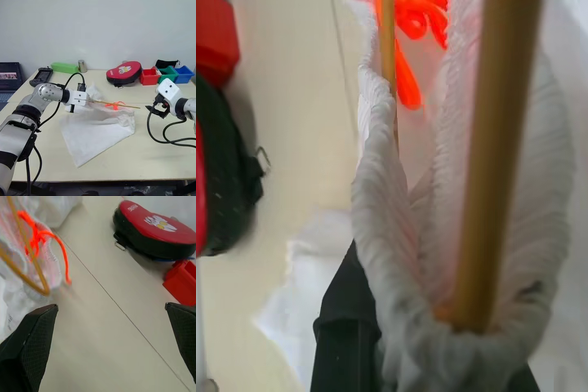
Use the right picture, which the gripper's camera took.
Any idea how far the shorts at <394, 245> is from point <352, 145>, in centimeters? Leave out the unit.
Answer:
19.8
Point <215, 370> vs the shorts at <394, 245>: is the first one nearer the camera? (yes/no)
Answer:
no
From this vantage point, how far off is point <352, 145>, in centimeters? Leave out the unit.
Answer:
27.2
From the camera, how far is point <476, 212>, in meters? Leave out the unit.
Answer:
0.100
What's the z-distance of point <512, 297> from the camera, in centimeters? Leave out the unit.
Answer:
8.5
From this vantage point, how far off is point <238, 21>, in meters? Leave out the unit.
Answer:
0.420
